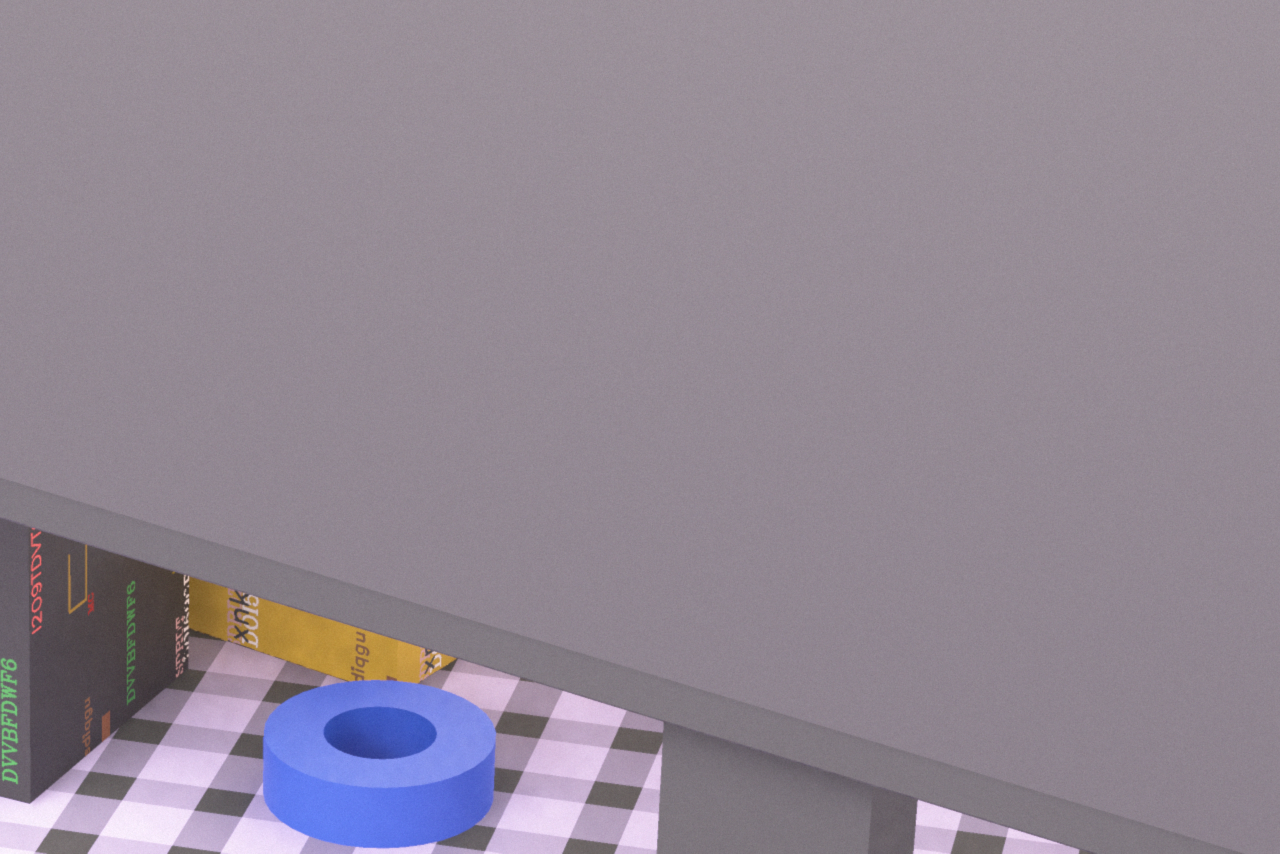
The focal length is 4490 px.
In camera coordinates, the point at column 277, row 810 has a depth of 125.5 cm.
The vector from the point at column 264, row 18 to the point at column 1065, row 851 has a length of 37.6 cm.
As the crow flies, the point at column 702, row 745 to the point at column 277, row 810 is 24.3 cm.
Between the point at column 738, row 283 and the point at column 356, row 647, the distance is 37.2 cm.
